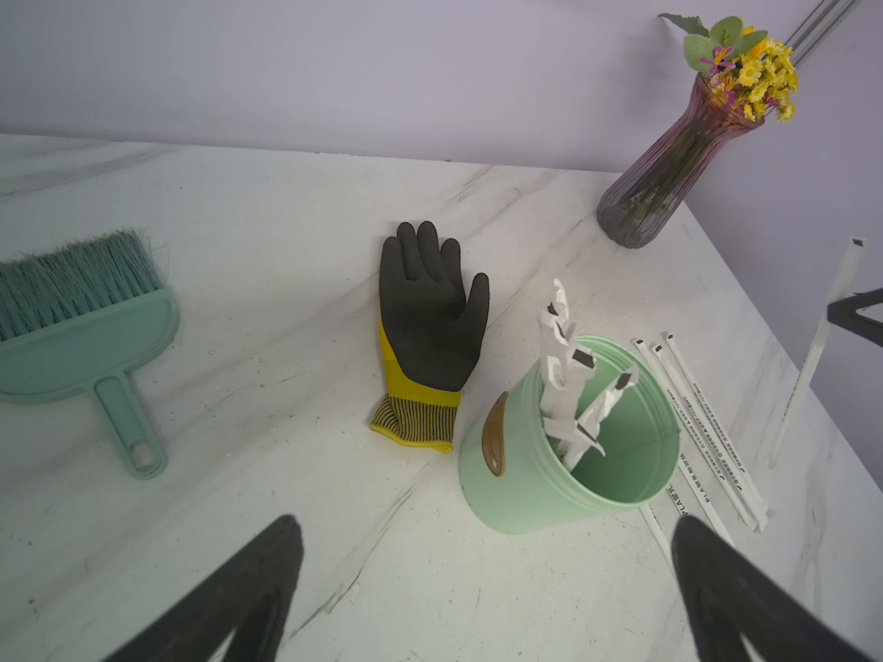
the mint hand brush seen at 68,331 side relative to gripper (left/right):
left
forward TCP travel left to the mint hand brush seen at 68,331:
18 centimetres
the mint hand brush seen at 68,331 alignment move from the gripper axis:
left by 31 centimetres; down by 4 centimetres
